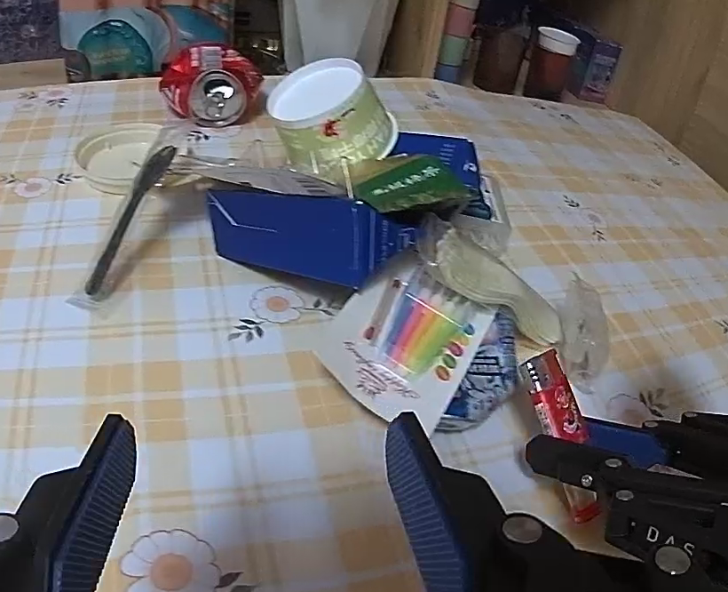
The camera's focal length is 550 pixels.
### Is the round lid near (114, 153) less than 36 in away from where the picture was taken?
Yes.

### Can you see whether the blue box near (315, 224) or the paper cup near (332, 123) is farther from the camera?
The paper cup is further away.

### Give the depth of the red can near (211, 95) relative to the camera. [inches] Round it.
I'd say 17 in.

### Checking: how far is the black pen near (127, 214) from my camera right now? [inches] Round it.
I'd say 12 in.

### Work out how far the black pen near (127, 214) is from the blue box near (315, 224). [inches] Round it.
~4 in

### For the log: distance between the red can near (211, 95) and the round lid near (114, 153)? [inches] Round it.
~4 in

